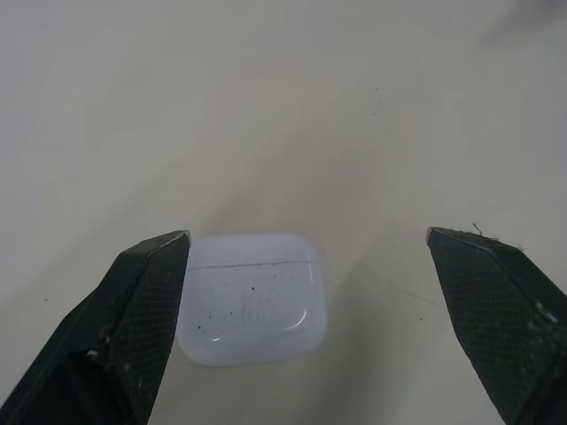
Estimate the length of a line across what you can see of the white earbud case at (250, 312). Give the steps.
Actual size ≈ 4.6 cm
Opposite edges: (246, 236), (254, 363)
Apparent size = √((254 − 246)² + (363 − 236)²) = 127 px
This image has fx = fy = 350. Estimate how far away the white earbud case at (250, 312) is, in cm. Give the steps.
Depth = focal length × actual size / apparent size = 350 × 4.6 / 127 = 12.7 cm
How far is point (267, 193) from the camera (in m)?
0.151
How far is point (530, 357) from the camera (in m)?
0.062
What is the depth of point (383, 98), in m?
0.193
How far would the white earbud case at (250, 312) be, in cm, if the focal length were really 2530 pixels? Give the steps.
Depth = focal length × actual size / apparent size = 2530 × 4.6 / 127 = 91.6 cm
